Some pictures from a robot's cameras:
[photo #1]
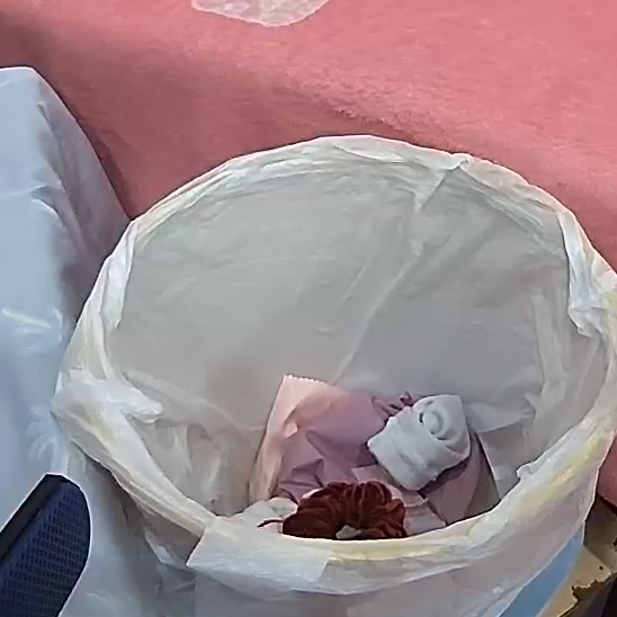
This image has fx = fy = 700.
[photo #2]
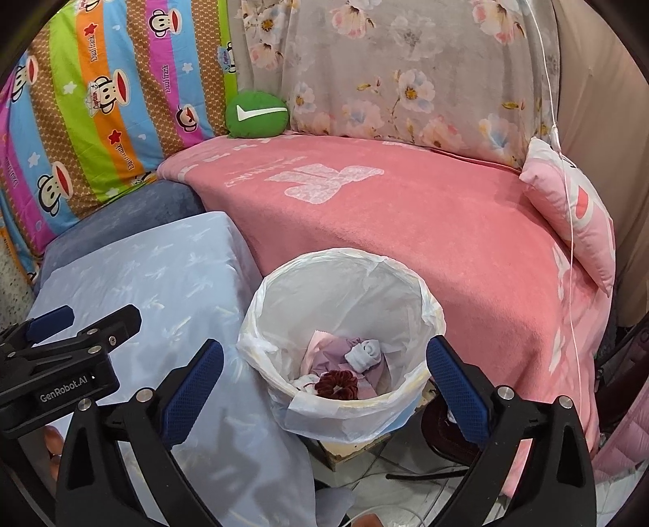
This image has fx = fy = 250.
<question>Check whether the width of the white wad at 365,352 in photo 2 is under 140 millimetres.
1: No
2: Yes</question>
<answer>2</answer>
